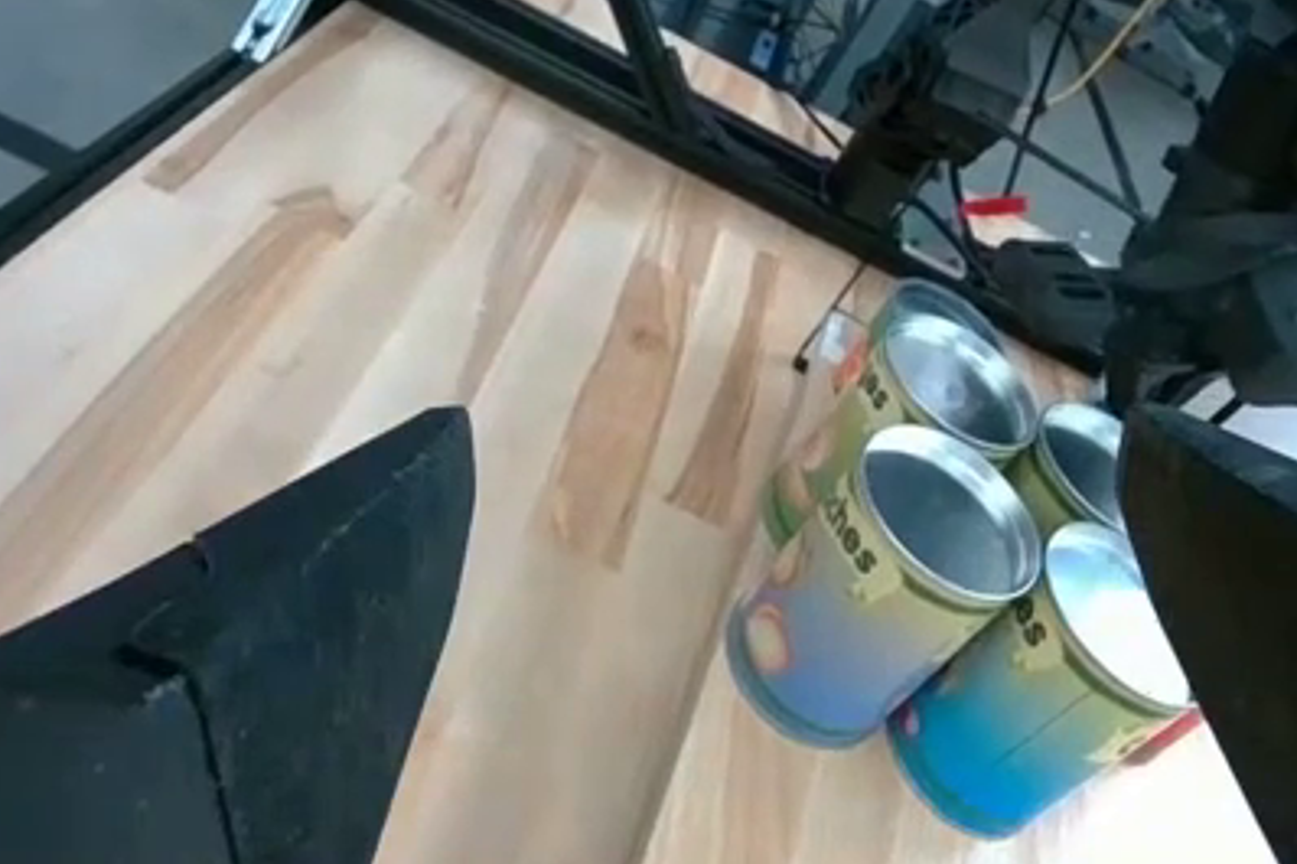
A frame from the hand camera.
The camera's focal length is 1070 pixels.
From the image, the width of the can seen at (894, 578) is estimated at 59 mm.
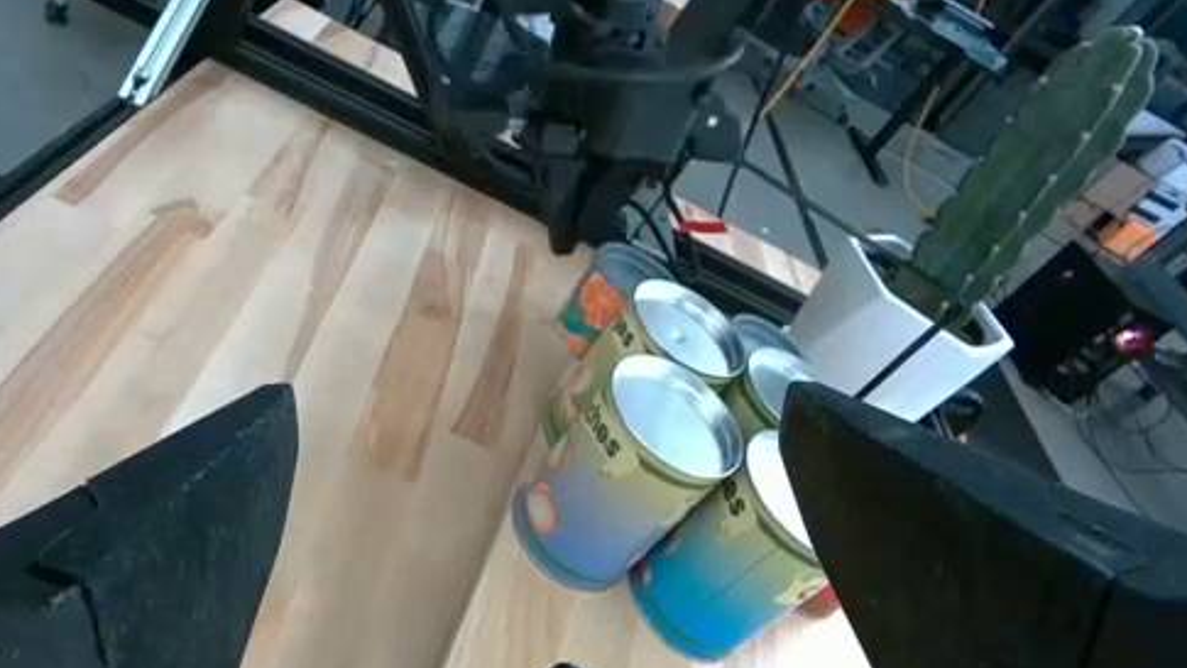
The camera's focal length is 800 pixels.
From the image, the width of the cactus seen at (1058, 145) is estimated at 57 mm.
